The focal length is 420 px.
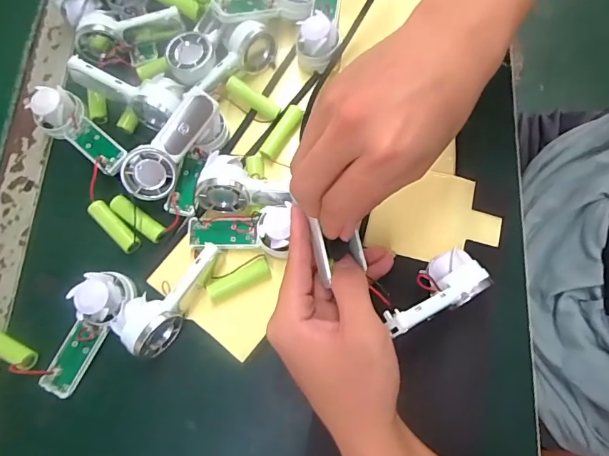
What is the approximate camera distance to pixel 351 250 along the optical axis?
11.07 inches

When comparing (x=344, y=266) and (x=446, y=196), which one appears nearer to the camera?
(x=344, y=266)

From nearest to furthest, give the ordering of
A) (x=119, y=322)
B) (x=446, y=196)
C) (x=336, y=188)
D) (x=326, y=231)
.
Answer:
(x=336, y=188), (x=326, y=231), (x=119, y=322), (x=446, y=196)

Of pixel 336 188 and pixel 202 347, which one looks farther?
pixel 202 347

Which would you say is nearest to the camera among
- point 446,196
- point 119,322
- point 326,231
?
point 326,231

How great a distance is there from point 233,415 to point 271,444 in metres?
0.03

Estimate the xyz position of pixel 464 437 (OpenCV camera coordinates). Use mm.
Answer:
(120, 157, 315)

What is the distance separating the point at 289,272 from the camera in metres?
0.27

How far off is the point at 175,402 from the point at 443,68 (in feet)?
0.93

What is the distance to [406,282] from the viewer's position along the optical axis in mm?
319

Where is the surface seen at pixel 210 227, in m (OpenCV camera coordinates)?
(-0.074, 0.000, 0.332)

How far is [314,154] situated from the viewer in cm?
22.3

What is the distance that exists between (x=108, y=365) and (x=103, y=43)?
0.28 m

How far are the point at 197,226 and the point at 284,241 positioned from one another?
76mm

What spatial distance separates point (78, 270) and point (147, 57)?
0.640 feet

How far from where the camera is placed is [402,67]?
21.5 cm

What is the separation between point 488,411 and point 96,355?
299mm

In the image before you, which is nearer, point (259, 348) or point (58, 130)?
point (259, 348)

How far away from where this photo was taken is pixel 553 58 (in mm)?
1150

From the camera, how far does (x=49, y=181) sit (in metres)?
0.36

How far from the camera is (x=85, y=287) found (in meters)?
0.30

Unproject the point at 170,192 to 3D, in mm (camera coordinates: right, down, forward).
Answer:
(-106, -28, 332)

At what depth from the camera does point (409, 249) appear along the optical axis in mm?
325
